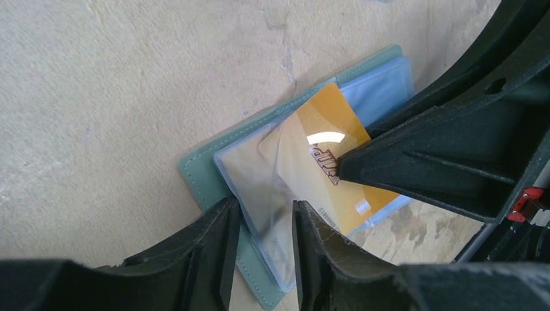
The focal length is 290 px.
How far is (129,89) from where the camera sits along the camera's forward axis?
126 millimetres

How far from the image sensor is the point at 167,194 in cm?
13.9

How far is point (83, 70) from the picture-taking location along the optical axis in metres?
0.12

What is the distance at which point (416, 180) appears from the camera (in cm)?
15.2

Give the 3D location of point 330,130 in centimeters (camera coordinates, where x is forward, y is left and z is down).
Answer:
(15.9, -3.1, -1.4)

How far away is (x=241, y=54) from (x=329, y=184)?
8.6 cm

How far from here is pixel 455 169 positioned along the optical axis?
0.14 m

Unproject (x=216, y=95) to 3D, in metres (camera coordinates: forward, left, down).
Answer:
(0.143, 0.029, -0.030)

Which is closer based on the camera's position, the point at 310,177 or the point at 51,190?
the point at 51,190

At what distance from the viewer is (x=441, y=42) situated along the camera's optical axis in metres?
0.21

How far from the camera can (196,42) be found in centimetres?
13.6

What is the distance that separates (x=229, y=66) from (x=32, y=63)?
78mm

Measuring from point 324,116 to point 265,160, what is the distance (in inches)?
1.59

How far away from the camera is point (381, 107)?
7.15 inches

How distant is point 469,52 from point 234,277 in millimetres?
176

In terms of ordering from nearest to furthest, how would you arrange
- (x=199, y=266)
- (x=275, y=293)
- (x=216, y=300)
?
(x=199, y=266)
(x=216, y=300)
(x=275, y=293)

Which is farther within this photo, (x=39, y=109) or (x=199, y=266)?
(x=39, y=109)
